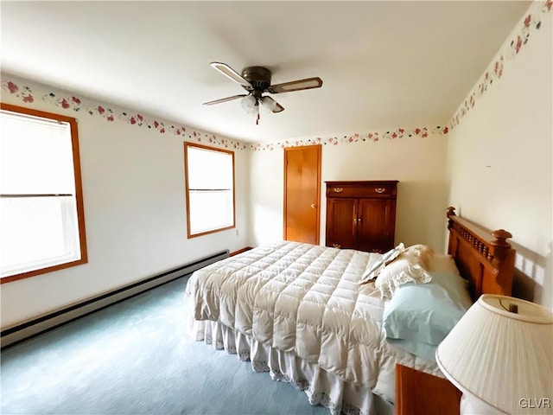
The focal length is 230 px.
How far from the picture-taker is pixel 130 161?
2.71m

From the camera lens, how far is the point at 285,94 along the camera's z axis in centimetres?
220

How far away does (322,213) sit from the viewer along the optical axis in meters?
3.93

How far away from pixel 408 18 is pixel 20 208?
3.26 m

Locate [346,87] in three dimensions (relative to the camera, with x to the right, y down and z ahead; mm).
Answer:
(629, -1082, 2043)

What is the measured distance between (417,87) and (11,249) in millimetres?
3884

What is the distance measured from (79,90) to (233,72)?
69.4 inches

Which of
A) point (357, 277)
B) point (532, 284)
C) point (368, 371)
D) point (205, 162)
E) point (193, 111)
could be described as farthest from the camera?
point (205, 162)

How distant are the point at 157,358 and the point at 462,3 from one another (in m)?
2.99

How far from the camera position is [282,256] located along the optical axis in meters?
2.40

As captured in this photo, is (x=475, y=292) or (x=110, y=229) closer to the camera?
(x=475, y=292)

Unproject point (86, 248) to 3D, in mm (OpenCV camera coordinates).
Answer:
(-1996, 432, 2377)

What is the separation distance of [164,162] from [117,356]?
224 centimetres

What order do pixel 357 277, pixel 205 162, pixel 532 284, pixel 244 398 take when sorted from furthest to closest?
1. pixel 205 162
2. pixel 357 277
3. pixel 244 398
4. pixel 532 284

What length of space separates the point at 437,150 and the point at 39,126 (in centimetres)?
453

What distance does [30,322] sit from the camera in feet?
6.64

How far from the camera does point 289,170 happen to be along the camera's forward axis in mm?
4176

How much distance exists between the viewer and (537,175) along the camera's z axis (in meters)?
1.00

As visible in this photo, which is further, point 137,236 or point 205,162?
point 205,162

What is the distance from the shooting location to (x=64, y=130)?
221 centimetres

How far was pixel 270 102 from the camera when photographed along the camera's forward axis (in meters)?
1.82

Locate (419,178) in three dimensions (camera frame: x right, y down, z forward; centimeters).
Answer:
(206, -42, 325)
